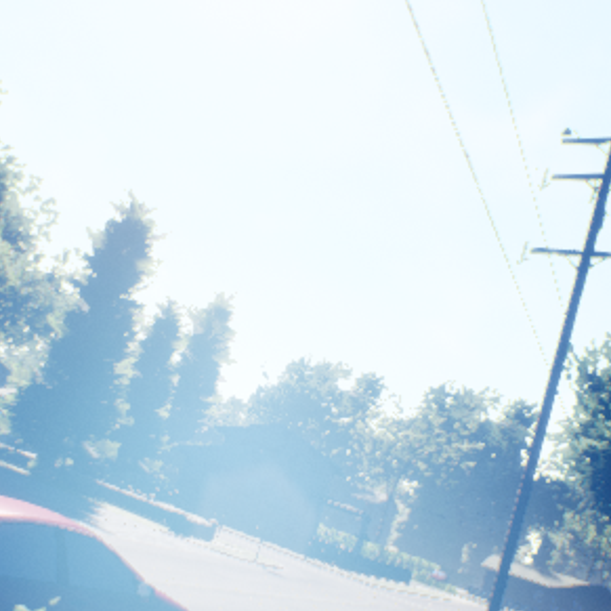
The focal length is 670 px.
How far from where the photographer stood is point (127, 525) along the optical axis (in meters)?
23.6

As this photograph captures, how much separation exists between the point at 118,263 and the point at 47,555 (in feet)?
104

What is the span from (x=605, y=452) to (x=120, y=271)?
26229mm

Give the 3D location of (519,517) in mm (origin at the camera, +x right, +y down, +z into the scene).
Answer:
(3879, 3962, 12295)

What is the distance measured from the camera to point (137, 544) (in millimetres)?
19290

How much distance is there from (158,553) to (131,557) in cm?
286

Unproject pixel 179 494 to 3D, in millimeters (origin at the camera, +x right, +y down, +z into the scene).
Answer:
(-9689, 14517, 48967)

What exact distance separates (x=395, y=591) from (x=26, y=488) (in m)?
25.2

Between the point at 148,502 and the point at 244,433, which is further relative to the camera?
the point at 244,433

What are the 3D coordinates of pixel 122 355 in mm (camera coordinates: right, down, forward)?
(-9899, 2864, 35198)

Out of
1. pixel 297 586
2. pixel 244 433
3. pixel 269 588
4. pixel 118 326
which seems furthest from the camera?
pixel 244 433

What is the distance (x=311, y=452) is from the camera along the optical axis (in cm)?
6288

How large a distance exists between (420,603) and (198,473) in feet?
74.9

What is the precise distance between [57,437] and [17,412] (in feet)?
7.88

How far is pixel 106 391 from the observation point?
33836 mm

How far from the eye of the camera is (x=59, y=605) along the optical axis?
5.45 meters

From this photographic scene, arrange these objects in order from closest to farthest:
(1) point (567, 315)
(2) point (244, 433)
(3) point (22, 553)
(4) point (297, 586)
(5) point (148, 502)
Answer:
(3) point (22, 553) → (1) point (567, 315) → (4) point (297, 586) → (5) point (148, 502) → (2) point (244, 433)

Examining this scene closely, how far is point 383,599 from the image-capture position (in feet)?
100

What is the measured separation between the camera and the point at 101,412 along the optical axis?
34111mm

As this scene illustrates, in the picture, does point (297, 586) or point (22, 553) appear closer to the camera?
point (22, 553)

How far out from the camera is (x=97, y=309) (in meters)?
33.9

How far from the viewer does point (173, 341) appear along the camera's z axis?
56116mm

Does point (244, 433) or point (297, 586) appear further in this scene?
point (244, 433)
